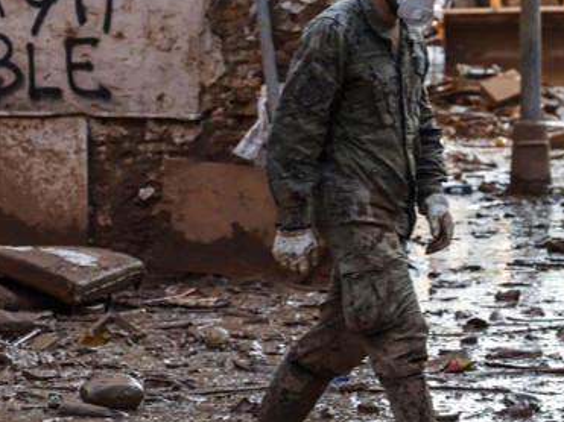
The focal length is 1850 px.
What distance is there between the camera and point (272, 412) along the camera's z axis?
598 centimetres

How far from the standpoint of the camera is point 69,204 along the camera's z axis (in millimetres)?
10008

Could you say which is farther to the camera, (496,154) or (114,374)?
(496,154)

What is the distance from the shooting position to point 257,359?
7.87 metres

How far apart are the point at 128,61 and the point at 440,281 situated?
6.84 feet

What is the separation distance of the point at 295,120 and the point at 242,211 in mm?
4295

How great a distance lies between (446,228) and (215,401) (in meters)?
1.65

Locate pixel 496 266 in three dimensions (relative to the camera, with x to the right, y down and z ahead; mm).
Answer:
(1246, 323, 10723)

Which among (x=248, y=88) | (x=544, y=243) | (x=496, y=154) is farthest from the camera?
(x=496, y=154)

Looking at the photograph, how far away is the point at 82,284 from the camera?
8.80 metres

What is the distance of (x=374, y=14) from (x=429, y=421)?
1.27 metres

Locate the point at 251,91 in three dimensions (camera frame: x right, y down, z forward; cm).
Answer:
(-16, -63, 982)

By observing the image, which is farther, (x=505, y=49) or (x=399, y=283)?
(x=505, y=49)

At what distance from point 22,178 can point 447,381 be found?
3.49 metres

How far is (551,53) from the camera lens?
2401 cm

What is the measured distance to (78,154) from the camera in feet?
32.8

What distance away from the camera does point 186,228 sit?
10.0 meters

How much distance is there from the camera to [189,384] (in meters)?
7.32

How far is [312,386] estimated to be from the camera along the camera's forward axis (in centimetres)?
591

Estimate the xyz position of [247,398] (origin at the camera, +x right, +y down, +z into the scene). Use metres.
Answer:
(-0.13, 0.71, 7.01)

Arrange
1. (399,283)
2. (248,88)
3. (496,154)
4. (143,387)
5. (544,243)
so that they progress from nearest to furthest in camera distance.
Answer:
1. (399,283)
2. (143,387)
3. (248,88)
4. (544,243)
5. (496,154)

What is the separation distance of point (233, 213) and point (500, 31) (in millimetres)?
14483

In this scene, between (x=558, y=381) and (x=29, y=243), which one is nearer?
(x=558, y=381)
